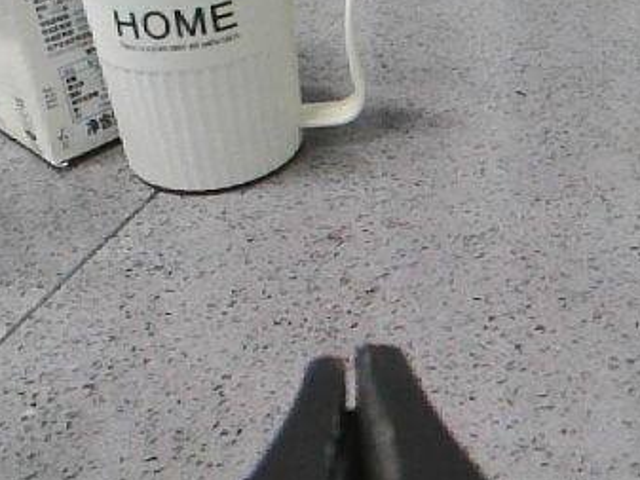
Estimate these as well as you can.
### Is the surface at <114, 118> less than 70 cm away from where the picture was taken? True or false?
true

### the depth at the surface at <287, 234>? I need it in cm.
about 34.5 cm

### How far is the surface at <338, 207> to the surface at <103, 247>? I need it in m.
about 0.089 m

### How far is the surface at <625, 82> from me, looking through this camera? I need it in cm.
about 41.8 cm

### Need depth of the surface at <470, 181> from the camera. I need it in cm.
about 36.3 cm

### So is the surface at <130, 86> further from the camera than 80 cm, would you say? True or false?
false

